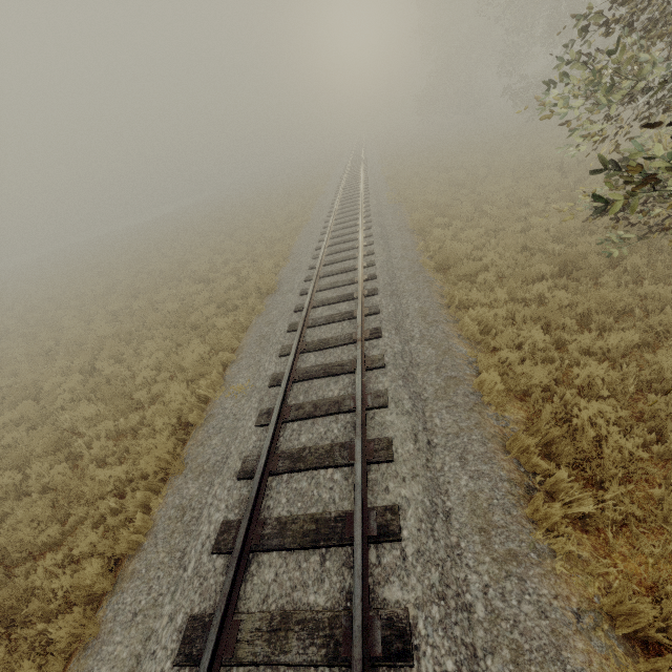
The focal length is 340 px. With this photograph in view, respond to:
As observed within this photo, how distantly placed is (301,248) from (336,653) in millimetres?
14504

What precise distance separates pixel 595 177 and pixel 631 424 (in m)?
11.9

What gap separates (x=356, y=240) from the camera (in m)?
13.9

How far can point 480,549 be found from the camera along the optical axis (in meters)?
3.80

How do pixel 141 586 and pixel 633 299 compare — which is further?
pixel 633 299

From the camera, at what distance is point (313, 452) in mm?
5332

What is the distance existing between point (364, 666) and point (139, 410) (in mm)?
8273

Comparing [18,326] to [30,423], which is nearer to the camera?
[30,423]

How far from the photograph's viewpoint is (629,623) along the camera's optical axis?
3209mm

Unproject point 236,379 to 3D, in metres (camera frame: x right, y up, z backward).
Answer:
(-2.37, -1.04, -8.02)

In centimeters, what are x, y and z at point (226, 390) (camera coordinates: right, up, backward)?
(-255, -126, -782)

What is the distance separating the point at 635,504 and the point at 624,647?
1.44 m

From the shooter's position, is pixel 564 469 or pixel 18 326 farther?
pixel 18 326

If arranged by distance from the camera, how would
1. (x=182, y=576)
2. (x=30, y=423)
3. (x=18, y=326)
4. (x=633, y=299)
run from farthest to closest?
1. (x=18, y=326)
2. (x=30, y=423)
3. (x=633, y=299)
4. (x=182, y=576)

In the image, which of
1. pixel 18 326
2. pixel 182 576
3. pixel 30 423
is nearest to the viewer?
pixel 182 576

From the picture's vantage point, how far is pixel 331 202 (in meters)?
22.3

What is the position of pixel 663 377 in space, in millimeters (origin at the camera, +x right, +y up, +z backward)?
(5304, -673, -5449)

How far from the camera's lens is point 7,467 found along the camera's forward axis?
7738mm

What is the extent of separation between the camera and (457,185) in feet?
59.3

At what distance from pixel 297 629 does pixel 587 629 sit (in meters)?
2.80

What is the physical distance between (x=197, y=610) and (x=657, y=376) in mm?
7446

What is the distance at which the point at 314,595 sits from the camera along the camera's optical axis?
12.3ft

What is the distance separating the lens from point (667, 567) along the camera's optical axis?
368cm
